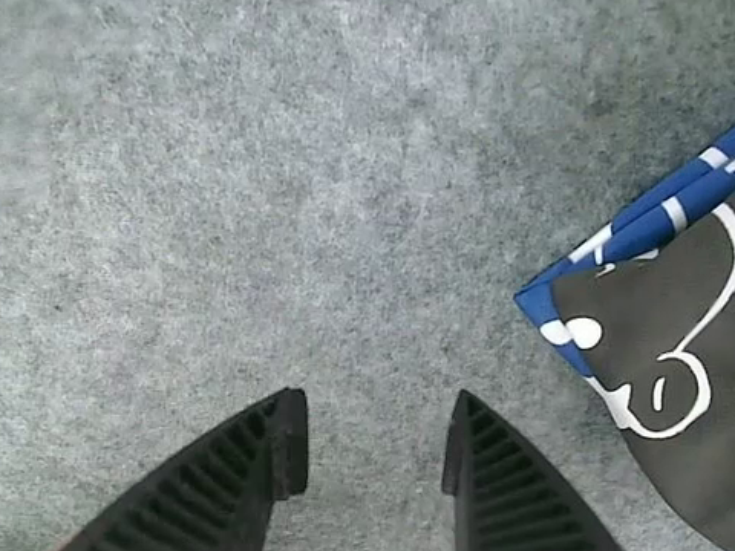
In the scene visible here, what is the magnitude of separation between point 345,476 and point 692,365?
0.12 m

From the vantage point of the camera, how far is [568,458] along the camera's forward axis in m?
0.25

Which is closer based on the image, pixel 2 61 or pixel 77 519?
pixel 2 61

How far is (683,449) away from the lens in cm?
21.7

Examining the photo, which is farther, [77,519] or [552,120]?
[77,519]

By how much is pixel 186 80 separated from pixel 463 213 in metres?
0.09

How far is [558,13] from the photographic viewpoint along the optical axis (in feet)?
0.67

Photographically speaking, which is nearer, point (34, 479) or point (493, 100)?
point (493, 100)

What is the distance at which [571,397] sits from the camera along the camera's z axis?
24.5 centimetres

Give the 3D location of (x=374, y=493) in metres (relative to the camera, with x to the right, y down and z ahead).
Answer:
(0.003, 0.082, 0.256)

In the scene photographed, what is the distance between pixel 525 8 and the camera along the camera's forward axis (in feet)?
0.66

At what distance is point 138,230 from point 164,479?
135 mm

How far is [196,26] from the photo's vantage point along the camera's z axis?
0.663 feet

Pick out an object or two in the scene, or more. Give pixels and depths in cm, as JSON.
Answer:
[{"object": "flat dark shirt", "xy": [709, 375], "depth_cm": 21.0}]

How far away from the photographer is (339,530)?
0.26 metres

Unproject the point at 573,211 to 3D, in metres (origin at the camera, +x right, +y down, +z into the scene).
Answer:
(0.066, -0.020, 0.223)

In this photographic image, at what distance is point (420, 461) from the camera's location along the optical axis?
25.3cm

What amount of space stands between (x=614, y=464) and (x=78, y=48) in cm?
22.8
